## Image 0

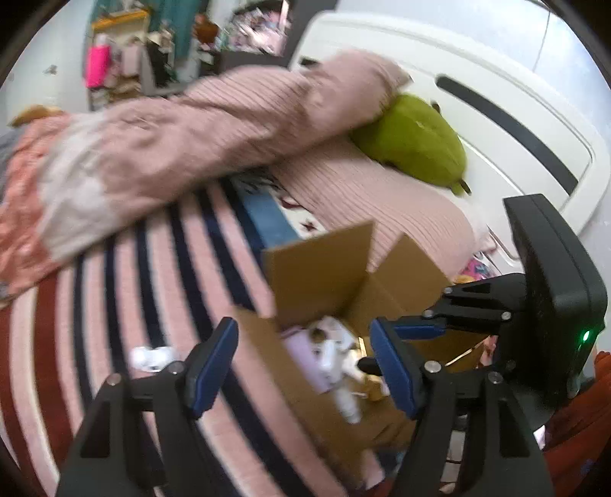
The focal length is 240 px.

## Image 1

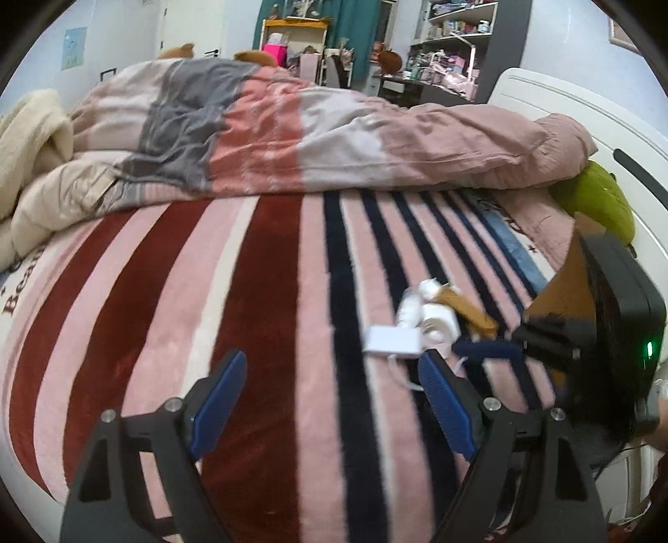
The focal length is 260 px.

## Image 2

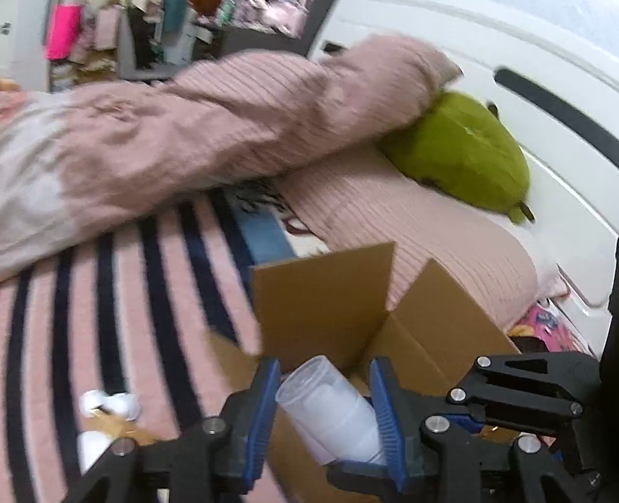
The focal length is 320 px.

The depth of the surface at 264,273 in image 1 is 27.5 cm.
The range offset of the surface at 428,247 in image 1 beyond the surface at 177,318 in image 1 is 15.5 cm.
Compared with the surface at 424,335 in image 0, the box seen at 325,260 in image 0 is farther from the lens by 5.9 cm.
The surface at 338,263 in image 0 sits 23.5 cm from the camera.
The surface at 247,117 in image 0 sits 35.6 cm from the camera.
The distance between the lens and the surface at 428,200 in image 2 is 55.9 cm.
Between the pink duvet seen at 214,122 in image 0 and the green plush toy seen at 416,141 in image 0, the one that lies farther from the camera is the green plush toy.
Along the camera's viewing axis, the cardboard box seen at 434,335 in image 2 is 24.8 cm out.
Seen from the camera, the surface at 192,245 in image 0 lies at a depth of 36.9 cm.
